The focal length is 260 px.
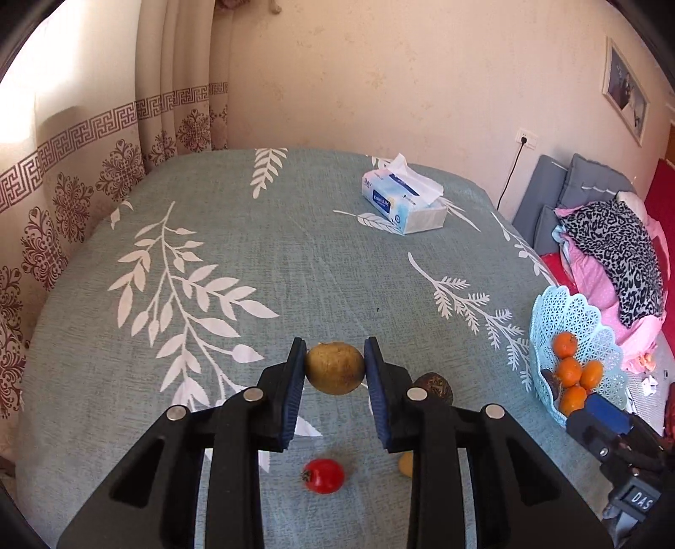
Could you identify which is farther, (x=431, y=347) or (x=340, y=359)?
(x=431, y=347)

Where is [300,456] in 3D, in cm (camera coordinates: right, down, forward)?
(-2.6, 13.4, 16.3)

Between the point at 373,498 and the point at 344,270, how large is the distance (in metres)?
0.240

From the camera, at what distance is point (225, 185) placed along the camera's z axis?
1.325 ft

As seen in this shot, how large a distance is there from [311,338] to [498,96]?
141.7 centimetres

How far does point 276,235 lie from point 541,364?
15.15 inches

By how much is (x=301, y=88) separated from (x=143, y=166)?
747mm

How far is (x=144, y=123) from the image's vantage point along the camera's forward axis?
0.368 m

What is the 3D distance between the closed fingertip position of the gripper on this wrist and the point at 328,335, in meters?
0.116

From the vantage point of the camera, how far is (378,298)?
0.935 ft

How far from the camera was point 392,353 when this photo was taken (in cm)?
23.9

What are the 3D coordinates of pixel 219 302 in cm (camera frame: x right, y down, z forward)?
(-12.0, 2.4, 25.0)

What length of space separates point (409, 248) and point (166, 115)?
2.016 ft

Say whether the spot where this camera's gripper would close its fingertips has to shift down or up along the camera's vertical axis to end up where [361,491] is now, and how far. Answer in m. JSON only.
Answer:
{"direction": "down", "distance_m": 0.123}

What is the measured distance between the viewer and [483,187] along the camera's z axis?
48.77 inches

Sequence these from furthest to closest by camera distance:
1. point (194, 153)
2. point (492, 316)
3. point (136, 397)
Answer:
point (194, 153), point (492, 316), point (136, 397)

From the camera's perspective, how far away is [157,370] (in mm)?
185

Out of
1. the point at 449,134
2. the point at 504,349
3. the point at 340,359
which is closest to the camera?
the point at 340,359

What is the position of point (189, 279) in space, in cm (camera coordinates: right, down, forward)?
(-16.3, 0.1, 26.0)

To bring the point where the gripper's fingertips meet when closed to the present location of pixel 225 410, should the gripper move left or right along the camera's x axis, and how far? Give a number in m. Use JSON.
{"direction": "left", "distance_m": 0.032}

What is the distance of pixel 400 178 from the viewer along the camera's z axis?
1.298 feet

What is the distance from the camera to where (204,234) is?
0.314 meters

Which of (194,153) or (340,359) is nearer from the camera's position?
(340,359)

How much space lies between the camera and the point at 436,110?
3.093 feet

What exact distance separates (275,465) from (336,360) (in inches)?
4.76

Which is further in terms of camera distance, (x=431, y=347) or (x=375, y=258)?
(x=375, y=258)

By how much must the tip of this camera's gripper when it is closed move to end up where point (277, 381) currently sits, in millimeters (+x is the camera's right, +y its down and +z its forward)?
(-20, 1, -47)
